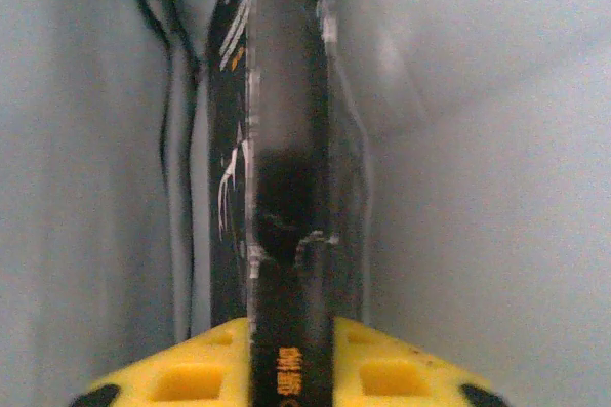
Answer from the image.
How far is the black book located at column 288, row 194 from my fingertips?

1.8 inches

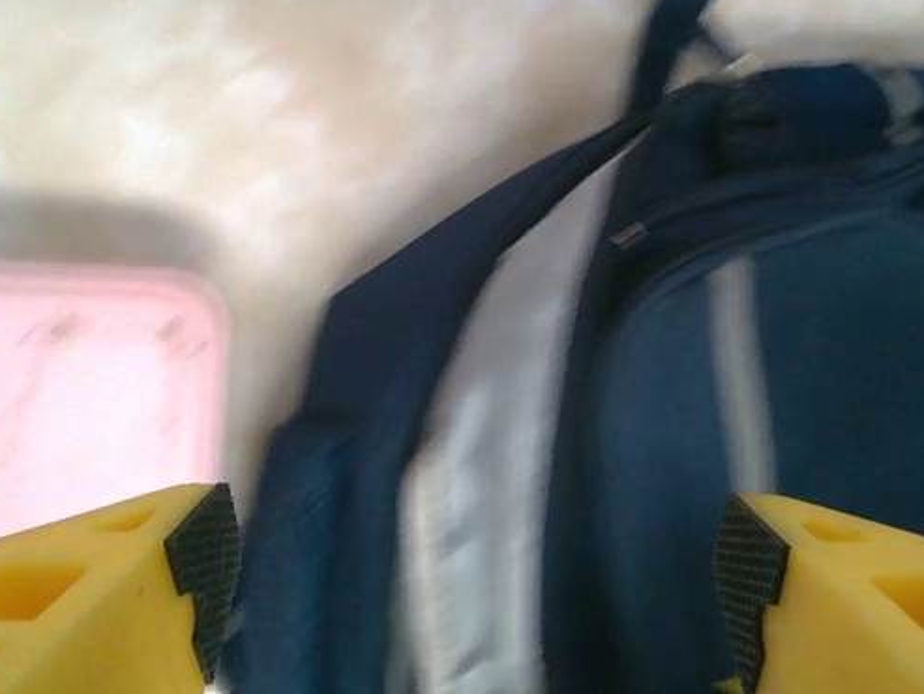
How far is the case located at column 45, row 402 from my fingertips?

5.9 inches

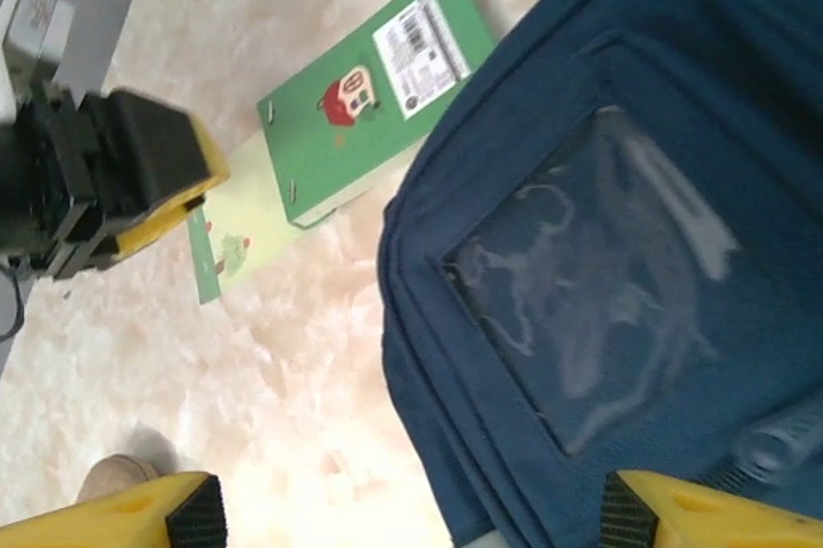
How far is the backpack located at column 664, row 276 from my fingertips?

4.4 inches

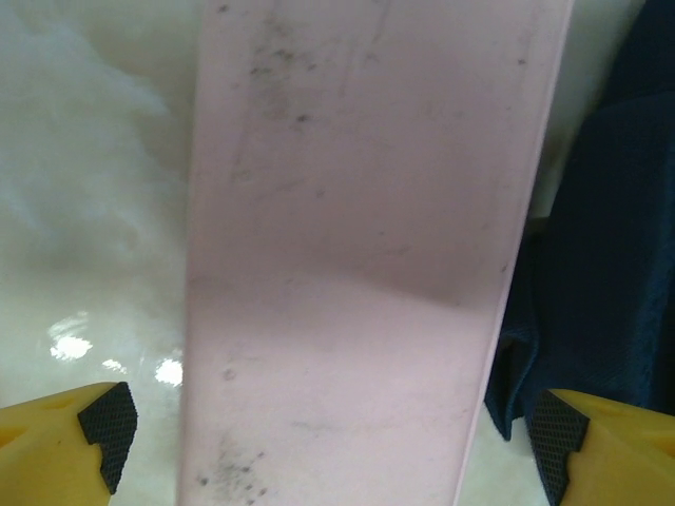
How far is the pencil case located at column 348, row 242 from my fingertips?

1.5 inches

